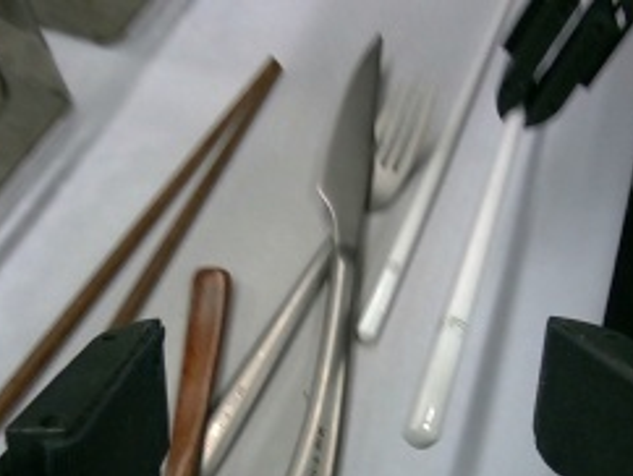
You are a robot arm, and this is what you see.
[INFO] distance the thin white plastic chopstick at (422,427) to the fork at (404,113): 15 cm
[INFO] further back: the thin white plastic chopstick at (422,427) or the fork at (404,113): the fork
[INFO] object width the fork at (404,113): 2 cm
